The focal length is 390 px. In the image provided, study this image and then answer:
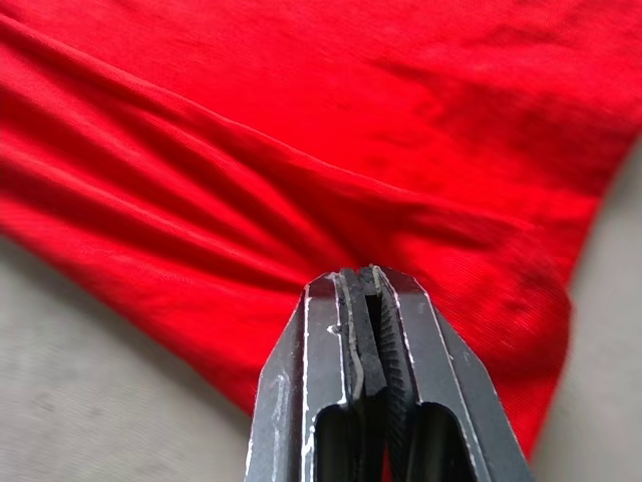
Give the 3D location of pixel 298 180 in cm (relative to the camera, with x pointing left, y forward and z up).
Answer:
(0.6, 11.3, 1.7)

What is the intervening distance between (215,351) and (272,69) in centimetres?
9.0

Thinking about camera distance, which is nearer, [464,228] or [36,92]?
[464,228]

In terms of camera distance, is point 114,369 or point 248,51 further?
point 248,51

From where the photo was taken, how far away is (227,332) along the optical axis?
10.2cm

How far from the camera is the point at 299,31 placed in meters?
0.13

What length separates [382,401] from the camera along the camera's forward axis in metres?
0.06

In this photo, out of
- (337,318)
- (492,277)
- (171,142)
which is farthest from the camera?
(171,142)

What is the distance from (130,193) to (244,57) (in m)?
0.06

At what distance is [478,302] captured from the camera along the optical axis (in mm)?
95

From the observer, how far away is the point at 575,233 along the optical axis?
0.11 m

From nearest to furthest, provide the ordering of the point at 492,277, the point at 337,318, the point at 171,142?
the point at 337,318 → the point at 492,277 → the point at 171,142

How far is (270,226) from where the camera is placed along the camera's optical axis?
11.4 cm

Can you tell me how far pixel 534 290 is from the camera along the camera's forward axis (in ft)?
0.32

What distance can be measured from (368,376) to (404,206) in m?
0.05

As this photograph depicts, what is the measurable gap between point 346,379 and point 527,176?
3.66 inches

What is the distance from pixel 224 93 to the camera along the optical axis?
0.13 meters

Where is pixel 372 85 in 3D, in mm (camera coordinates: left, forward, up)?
(-17, 125, 49)

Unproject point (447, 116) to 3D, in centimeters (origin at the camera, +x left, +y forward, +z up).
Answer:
(-4.1, 12.6, 3.9)

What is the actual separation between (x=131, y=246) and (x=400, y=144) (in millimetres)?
87

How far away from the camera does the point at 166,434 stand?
105mm

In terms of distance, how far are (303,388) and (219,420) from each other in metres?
0.06
